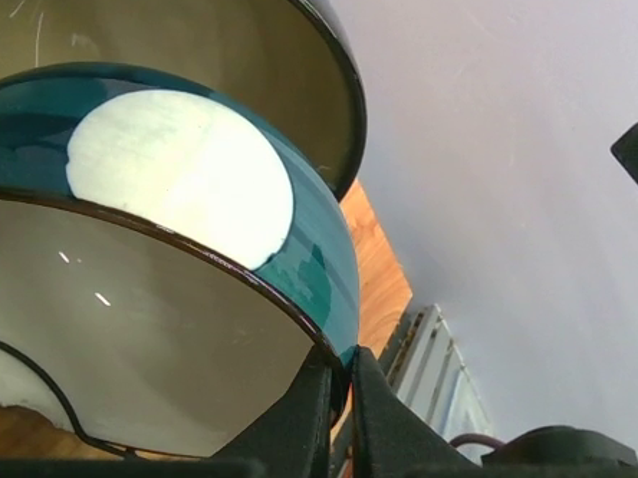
From the spot at (x=89, y=329), how far is the spot at (x=555, y=428)?
A. 0.236 meters
B. 0.150 meters
C. 0.371 meters
D. 0.096 meters
A. 0.236 meters

If I'm looking through this camera, how far away is the spot at (x=89, y=329)?
A. 0.050 meters
B. 0.184 meters
C. 0.352 meters
D. 0.096 meters
B. 0.184 meters

What's the spatial distance between the spot at (x=572, y=447) and the spot at (x=289, y=10)?
A. 2.122 meters
B. 1.032 meters
C. 0.502 meters
D. 0.244 meters
D. 0.244 meters

So how far away from us is the spot at (x=188, y=124) in this picture?
A. 0.058 meters
B. 0.040 meters
C. 0.117 meters
D. 0.082 meters
C. 0.117 meters

Depth order question: does the spot at (x=572, y=447) come after the spot at (x=197, y=239) going away from the camera?
A. No
B. Yes
B. Yes

Which object lies further away from the lens, the spot at (x=555, y=428) or the spot at (x=203, y=62)?
A. the spot at (x=203, y=62)
B. the spot at (x=555, y=428)
B. the spot at (x=555, y=428)

I want to know how far the spot at (x=289, y=10) is from the camera.
A. 0.106 meters
B. 0.174 meters
B. 0.174 meters

Q: distance between the spot at (x=197, y=239) and the spot at (x=188, y=124)?
A. 0.092 meters
B. 0.048 meters
C. 0.025 meters
C. 0.025 meters

